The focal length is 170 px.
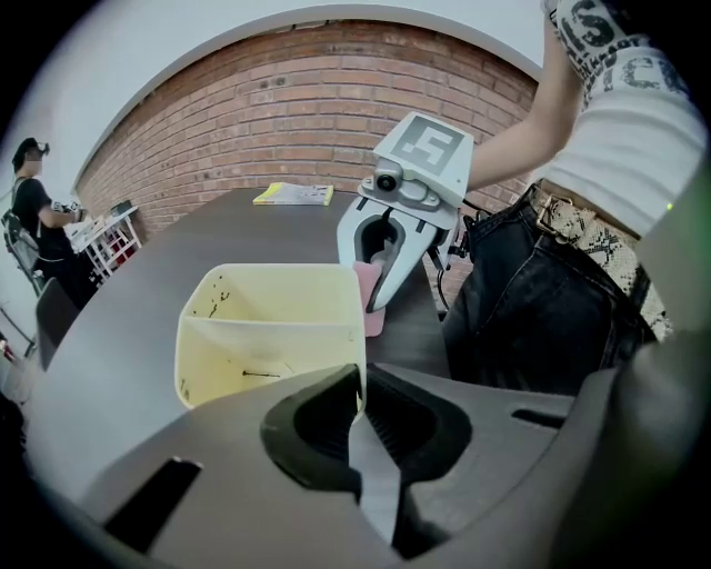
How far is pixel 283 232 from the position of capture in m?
0.372

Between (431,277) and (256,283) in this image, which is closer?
(256,283)

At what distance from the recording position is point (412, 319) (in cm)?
22.7

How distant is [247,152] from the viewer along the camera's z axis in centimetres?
54.5

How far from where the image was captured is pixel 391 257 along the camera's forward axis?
0.481 feet

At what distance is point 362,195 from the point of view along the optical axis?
0.522 ft

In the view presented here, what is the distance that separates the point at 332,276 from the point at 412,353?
13.7 cm

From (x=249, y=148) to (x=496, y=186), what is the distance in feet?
3.487

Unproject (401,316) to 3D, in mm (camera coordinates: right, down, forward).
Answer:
(62, 48, 229)

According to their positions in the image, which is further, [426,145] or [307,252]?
[307,252]

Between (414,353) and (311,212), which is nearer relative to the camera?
(414,353)

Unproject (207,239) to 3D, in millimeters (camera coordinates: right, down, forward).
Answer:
(-376, -107, 331)

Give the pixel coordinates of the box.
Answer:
(261, 322)

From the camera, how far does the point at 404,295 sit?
0.260 m

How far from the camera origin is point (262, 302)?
0.467 feet

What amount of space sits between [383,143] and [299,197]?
499mm

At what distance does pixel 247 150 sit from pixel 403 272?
2.825ft

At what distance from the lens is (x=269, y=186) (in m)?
0.651
